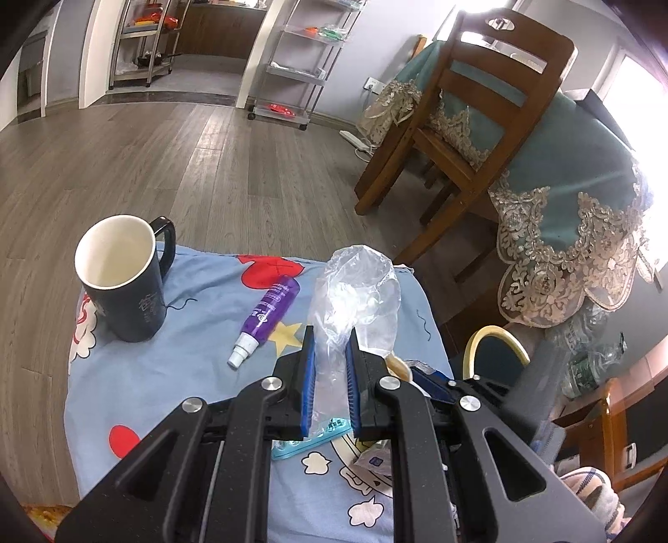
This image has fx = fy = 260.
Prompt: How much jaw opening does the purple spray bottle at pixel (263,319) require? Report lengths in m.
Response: 0.032 m.

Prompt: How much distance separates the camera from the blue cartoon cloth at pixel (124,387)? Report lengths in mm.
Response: 177 mm.

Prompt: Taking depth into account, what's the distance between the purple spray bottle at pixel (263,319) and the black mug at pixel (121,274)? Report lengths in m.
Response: 0.167 m.

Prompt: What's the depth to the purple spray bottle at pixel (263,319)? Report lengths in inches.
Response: 10.8 in.

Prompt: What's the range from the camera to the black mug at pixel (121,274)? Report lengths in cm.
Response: 20.0 cm.

